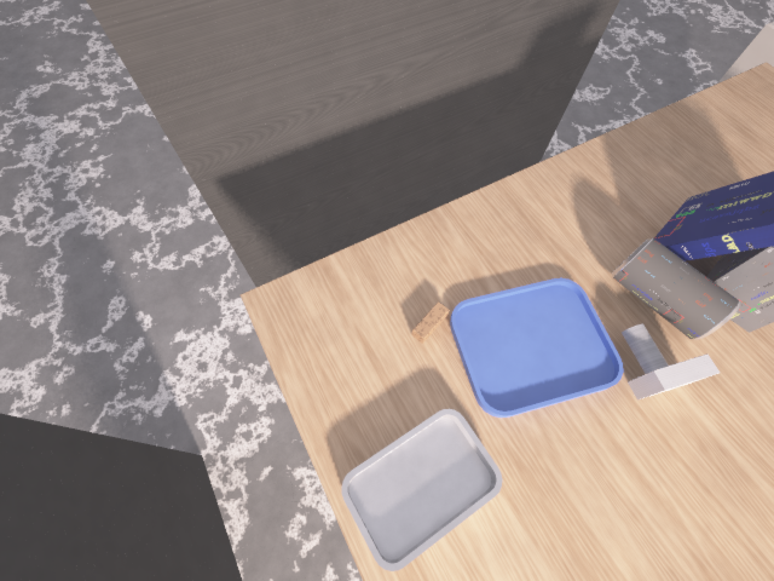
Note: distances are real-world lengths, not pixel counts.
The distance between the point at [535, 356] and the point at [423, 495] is 20.7 cm.
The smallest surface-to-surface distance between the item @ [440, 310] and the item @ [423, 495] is 8.4 cm.
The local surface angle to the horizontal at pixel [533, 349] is 0°.
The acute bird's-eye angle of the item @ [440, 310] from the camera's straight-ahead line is 39°.
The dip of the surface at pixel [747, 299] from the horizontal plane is 90°.
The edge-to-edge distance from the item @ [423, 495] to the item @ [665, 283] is 27.3 cm.
